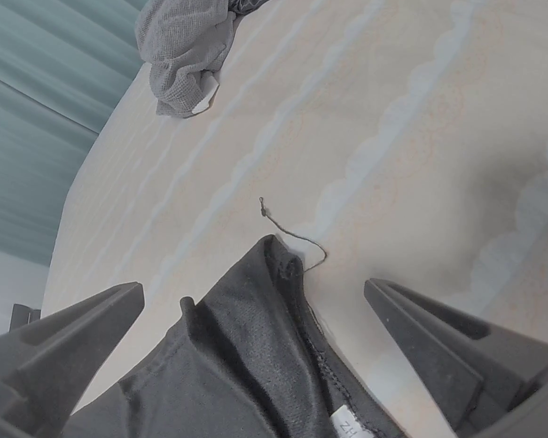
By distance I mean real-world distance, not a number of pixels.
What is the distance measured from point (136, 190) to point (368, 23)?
0.34 m

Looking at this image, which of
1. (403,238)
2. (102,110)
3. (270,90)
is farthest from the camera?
(102,110)

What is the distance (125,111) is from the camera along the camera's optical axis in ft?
2.12

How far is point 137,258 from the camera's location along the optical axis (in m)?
0.25

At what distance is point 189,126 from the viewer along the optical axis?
0.26 m

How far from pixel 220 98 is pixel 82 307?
0.785 ft

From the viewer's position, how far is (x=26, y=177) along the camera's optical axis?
1168mm

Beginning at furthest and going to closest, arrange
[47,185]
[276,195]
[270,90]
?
[47,185] → [270,90] → [276,195]

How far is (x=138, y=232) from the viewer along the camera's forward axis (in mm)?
269

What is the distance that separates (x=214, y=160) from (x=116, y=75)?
1400 mm

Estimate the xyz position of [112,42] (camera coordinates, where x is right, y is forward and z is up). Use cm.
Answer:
(-87.0, 90.4, 91.4)

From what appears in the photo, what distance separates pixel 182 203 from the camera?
0.724ft

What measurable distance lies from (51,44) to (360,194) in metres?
1.61

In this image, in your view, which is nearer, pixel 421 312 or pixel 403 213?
pixel 421 312

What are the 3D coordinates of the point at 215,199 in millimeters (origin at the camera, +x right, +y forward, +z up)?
(-46, 190, 15)

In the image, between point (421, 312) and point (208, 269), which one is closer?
point (421, 312)

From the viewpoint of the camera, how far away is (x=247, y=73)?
220mm

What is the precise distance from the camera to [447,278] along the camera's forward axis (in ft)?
0.29

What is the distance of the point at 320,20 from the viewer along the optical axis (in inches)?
6.75

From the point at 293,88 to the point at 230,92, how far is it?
3.64 inches

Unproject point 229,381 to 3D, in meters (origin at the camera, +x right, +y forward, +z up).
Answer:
(-0.021, 0.119, -0.087)

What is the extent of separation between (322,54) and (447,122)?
112 millimetres

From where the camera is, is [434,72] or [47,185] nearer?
[434,72]
